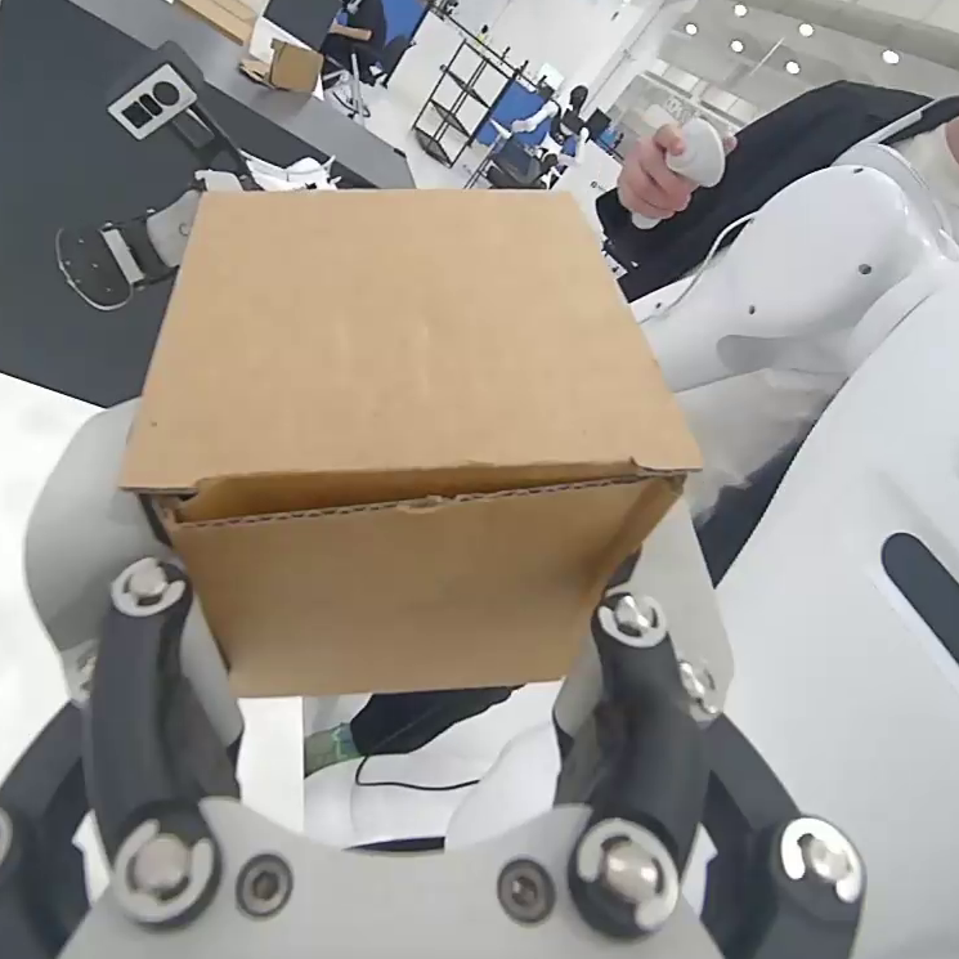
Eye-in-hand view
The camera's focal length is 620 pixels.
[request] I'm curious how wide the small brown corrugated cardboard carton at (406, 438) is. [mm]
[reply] About 79 millimeters
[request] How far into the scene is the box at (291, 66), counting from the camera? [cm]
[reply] About 119.3 centimeters
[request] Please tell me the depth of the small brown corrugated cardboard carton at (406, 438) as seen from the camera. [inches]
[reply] About 3.3 inches
